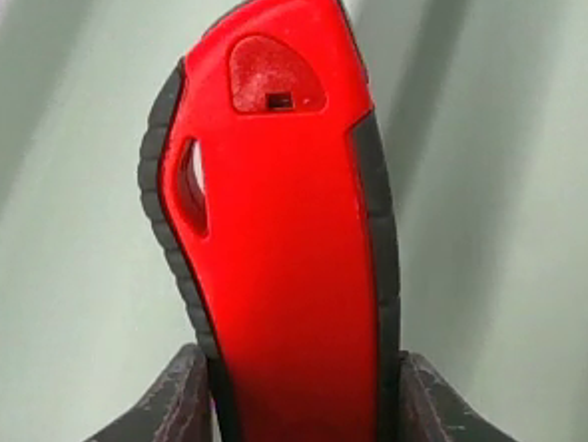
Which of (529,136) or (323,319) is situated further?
(529,136)

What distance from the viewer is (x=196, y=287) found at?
0.126 metres

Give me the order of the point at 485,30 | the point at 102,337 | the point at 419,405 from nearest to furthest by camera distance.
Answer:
the point at 419,405, the point at 102,337, the point at 485,30

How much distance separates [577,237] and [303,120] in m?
0.196

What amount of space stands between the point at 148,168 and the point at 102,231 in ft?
0.601

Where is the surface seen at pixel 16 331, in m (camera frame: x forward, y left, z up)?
(0.298, 0.106, -0.042)

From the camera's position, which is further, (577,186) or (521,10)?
(521,10)

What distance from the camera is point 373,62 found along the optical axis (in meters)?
0.259

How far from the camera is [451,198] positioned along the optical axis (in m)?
0.308

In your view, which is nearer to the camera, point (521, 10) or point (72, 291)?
point (72, 291)

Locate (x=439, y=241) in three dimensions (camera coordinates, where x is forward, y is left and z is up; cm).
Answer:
(30.3, -5.7, -0.8)

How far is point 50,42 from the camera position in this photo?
0.339m

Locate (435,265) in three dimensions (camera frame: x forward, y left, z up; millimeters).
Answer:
(300, -55, -18)

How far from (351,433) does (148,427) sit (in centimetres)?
4.2

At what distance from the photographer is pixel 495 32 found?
1.079 feet

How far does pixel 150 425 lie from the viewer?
10.4cm

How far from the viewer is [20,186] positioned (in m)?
0.329

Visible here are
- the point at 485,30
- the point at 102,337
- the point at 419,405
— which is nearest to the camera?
the point at 419,405

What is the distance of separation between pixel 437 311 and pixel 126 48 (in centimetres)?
16.8

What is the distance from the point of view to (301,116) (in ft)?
0.385

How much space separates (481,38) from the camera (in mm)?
331

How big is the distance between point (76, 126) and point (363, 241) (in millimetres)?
232

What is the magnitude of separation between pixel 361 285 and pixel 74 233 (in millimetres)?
204
